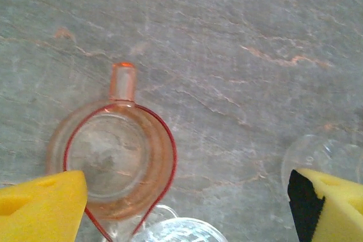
how far away is the pink cup at (114, 159) from the camera in this shot
Answer:
The pink cup at (114, 159) sits about 24.5 cm away.
The pink cup at (114, 159) — left of the gripper or not? Yes or no?
Answer:
yes
